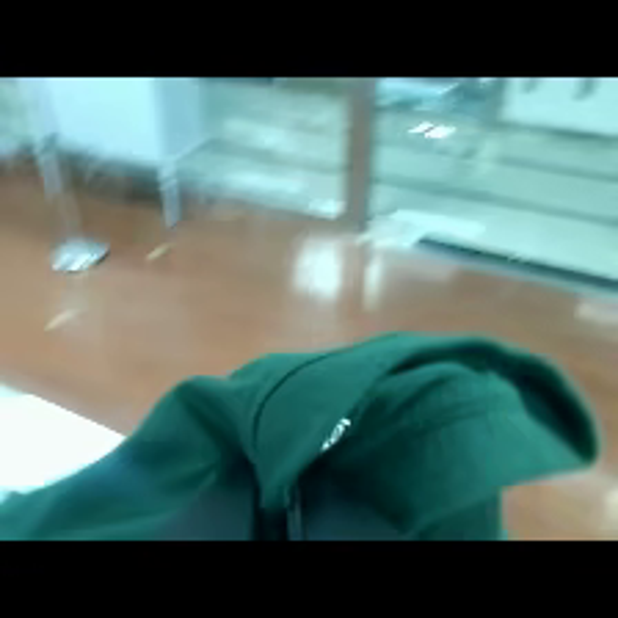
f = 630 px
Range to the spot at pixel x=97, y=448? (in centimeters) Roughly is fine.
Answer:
approx. 91cm
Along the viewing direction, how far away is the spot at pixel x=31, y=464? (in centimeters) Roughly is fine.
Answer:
approx. 89cm
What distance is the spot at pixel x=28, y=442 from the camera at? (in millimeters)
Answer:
approx. 923mm
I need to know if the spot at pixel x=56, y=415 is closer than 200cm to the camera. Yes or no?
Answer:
yes
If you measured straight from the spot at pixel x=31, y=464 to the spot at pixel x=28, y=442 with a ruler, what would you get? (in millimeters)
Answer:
approx. 46mm
